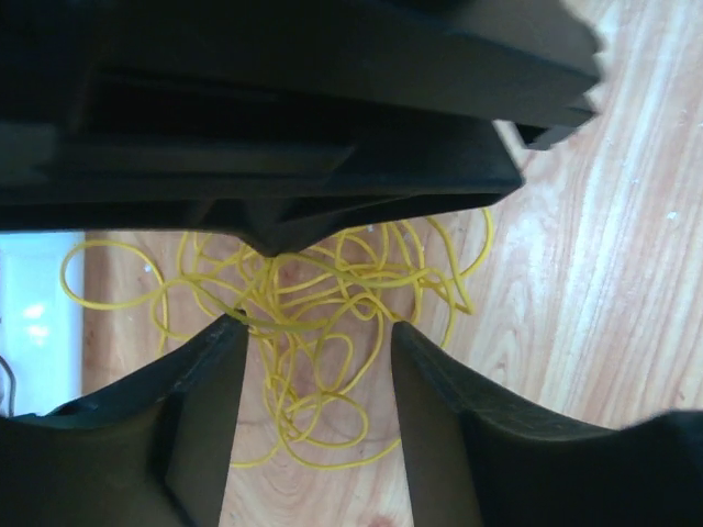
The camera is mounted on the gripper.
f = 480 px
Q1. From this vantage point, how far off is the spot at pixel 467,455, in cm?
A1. That's 7.0 cm.

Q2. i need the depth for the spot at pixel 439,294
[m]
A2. Depth: 0.187 m.

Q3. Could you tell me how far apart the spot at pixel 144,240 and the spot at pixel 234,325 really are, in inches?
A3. 3.9 in or so.

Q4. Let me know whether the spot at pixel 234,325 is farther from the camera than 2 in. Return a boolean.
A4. true

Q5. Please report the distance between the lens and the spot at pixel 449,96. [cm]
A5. Maybe 5.6 cm.

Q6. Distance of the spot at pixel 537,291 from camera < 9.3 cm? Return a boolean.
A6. false

